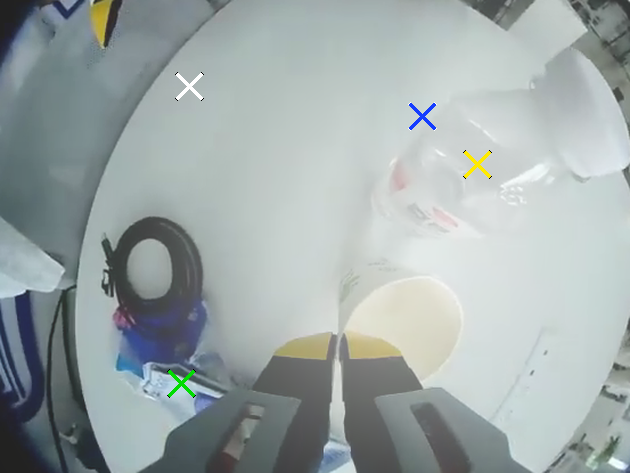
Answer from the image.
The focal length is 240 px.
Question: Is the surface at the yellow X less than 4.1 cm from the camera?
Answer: nope

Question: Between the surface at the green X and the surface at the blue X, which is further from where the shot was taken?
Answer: the surface at the blue X

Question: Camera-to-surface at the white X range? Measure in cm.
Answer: 19.7 cm

